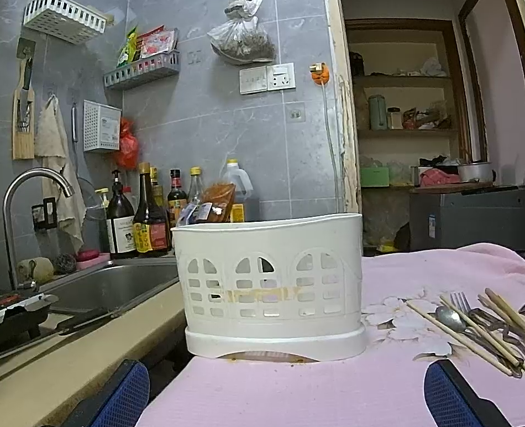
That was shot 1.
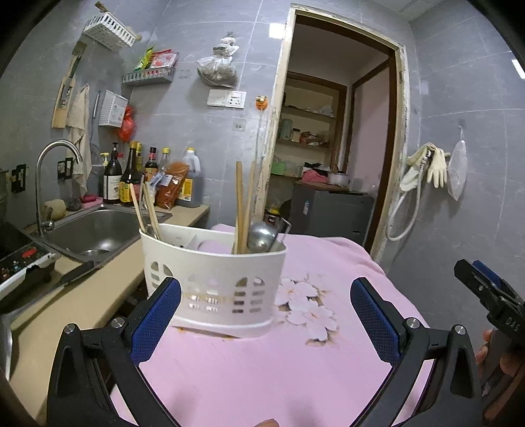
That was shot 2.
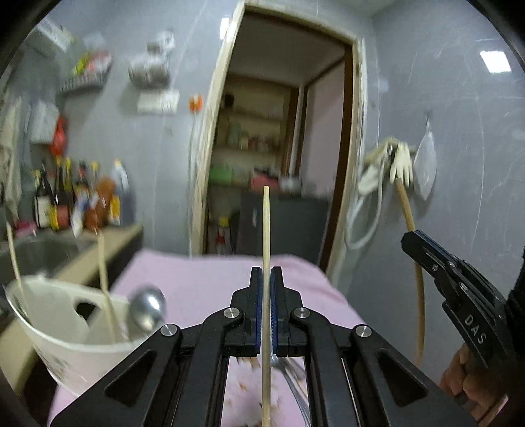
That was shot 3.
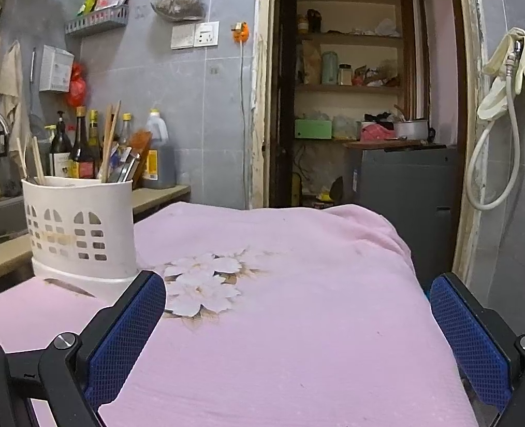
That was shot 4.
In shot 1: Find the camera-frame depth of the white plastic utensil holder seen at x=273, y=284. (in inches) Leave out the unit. 11.5
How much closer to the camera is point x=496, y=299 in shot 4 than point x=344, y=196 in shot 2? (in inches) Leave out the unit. 17.9
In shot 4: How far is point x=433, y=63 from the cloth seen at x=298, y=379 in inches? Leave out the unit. 78.2
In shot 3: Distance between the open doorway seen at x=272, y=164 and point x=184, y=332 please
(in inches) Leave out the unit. 86.5
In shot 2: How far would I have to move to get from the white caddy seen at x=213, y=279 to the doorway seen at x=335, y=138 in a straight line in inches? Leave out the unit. 87.3
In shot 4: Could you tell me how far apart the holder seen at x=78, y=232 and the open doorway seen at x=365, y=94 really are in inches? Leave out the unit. 85.7
